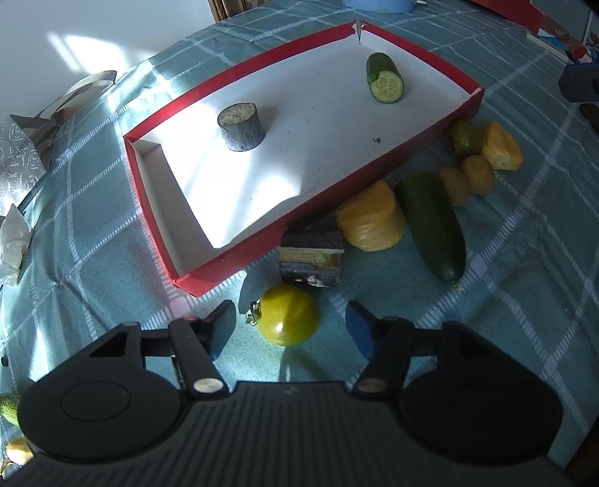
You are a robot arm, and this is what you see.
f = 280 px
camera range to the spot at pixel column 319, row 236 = 156 mm.
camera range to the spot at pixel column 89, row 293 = 196 mm.
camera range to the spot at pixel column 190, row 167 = 235 mm.
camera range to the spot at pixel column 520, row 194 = 178 mm.
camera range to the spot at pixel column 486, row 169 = 166 mm.
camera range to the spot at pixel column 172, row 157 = 246 mm.
